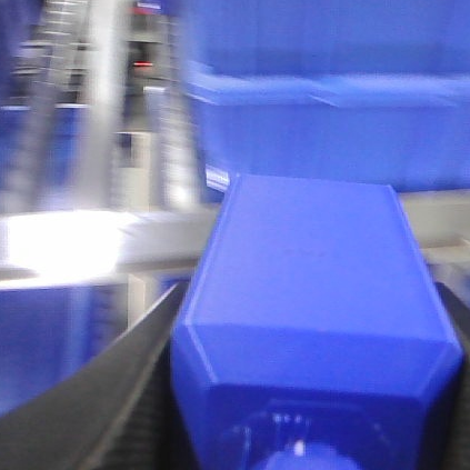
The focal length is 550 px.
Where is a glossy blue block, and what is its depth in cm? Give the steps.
Position in the image: (316, 348)
Edges: (177, 322), (449, 322)
Apparent span = 449 − 177 = 272 px
Physical span ≈ 4.5 cm
Distance = focal length × physical span ÷ apparent span = 550 × 4.5 ÷ 272 = 9.1 cm
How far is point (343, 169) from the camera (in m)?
0.599
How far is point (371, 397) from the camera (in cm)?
8.3
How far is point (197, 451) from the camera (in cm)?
8.6
